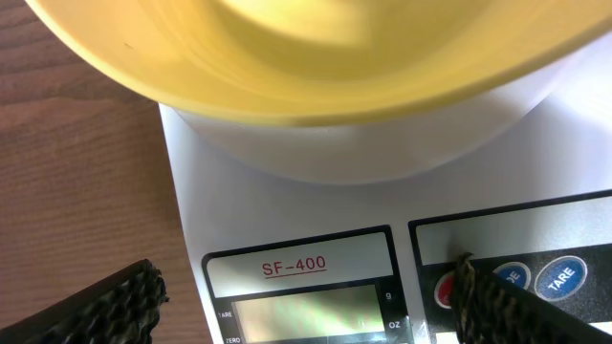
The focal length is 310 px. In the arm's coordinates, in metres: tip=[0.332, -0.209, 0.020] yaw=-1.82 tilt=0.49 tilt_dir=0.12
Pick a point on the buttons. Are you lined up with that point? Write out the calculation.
Buttons: pixel (559, 277)
Where the gripper would land: (311, 272)
Error right in the image ≈ 0.076 m
Error up in the image ≈ 0.003 m
Image right, in the arm's axes = (cos(yaw), sin(yaw)) = (cos(-1.82), sin(-1.82)) = (-0.247, -0.969)
Image up, in the arm's axes = (-sin(yaw), cos(yaw)) = (0.969, -0.247)
Move = error right × image right + error up × image up = 0.076 × (-0.247, -0.969) + 0.003 × (0.969, -0.247) = (-0.016, -0.074) m
Goal = tip + move = (0.332, -0.209) + (-0.016, -0.074) = (0.316, -0.283) m
Length of the move = √((-0.016)² + (-0.074)²) = 0.076 m
Lined up (within 0.02 m)? 0.076 ≥ 0.02, so no
